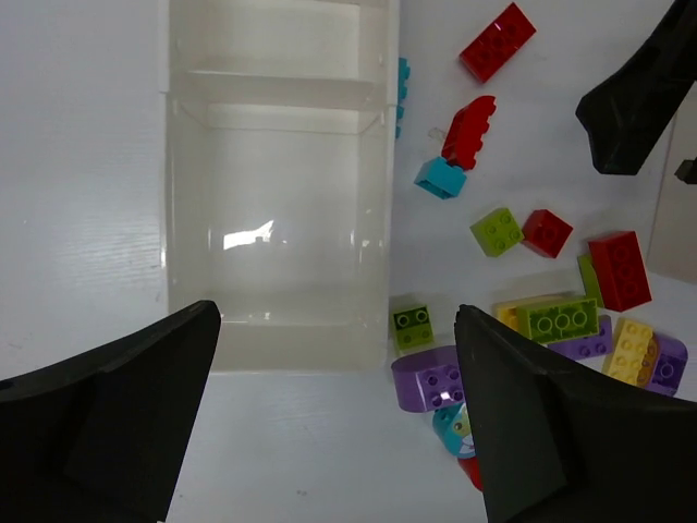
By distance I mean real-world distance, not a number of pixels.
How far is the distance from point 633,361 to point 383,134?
1.075 ft

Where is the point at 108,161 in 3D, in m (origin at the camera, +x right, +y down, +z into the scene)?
(-0.191, -0.083, 0.338)

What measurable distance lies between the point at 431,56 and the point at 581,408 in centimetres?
36.4

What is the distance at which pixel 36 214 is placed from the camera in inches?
13.14

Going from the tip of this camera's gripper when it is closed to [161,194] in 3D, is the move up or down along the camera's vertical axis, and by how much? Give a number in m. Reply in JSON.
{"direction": "up", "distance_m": 0.060}

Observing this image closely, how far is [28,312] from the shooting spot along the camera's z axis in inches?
13.33

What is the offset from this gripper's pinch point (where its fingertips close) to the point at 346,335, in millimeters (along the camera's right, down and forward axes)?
(5, 44, 223)

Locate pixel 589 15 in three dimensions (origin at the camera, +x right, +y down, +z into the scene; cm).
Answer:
(21.8, -22.5, 38.2)

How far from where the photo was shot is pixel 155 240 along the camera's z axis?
0.347 meters

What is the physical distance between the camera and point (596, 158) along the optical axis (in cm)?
23.2

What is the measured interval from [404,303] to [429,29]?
0.237 meters

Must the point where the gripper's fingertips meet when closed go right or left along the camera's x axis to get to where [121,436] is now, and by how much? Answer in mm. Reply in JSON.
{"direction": "left", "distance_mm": 42}

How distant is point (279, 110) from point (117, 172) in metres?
0.139

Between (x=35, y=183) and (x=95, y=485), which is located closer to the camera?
(x=95, y=485)

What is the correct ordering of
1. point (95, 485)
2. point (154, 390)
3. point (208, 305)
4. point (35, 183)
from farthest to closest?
point (35, 183) → point (208, 305) → point (154, 390) → point (95, 485)

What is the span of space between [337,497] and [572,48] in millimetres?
458

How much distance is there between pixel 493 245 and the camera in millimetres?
367

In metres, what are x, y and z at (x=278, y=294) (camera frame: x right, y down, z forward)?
(-0.060, 0.025, 0.363)

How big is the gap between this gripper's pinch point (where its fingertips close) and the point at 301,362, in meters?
0.157

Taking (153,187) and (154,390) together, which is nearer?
(154,390)

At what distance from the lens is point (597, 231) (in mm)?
399

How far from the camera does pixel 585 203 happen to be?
0.395 meters

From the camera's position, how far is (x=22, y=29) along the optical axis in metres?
0.323

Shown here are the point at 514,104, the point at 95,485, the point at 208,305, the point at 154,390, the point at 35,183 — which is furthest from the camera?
the point at 514,104

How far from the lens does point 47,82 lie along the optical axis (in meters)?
0.328

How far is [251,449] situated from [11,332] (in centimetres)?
21.6
